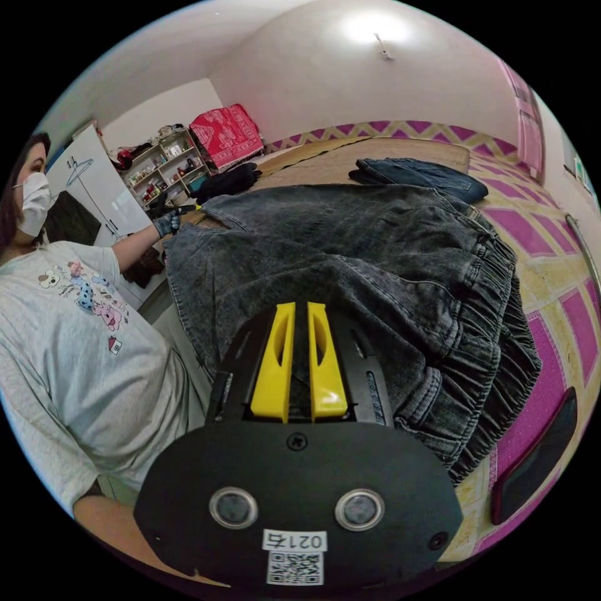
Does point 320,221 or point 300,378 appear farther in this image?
point 320,221

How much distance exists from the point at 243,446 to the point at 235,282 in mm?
286

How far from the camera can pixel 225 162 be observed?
1975 millimetres

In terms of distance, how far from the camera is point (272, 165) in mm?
1063

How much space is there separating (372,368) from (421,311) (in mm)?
114

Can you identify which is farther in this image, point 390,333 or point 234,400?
point 390,333

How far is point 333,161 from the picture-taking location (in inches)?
28.02

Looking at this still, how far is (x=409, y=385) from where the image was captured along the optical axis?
11.8 centimetres

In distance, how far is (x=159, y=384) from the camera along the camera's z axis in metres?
0.32

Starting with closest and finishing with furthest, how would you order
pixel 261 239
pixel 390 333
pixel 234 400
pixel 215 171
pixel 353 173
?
pixel 234 400, pixel 390 333, pixel 261 239, pixel 353 173, pixel 215 171

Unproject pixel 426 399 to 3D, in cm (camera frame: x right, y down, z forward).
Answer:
(9.5, 7.3, 10.5)

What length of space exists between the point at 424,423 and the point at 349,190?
0.48 metres

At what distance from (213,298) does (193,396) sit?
26.8cm

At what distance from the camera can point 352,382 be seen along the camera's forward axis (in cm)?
6.7

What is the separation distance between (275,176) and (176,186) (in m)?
2.48

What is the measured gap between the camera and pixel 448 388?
0.10 metres

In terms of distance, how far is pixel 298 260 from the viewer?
0.26 m

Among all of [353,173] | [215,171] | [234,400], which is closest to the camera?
[234,400]

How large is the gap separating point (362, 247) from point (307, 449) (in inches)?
10.66

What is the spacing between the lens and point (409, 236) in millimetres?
233

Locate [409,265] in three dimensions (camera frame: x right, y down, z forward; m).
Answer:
(0.134, -0.049, 0.196)

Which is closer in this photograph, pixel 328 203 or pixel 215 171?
pixel 328 203

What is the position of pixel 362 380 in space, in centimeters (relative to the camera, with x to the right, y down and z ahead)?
(2.5, 3.2, 6.8)
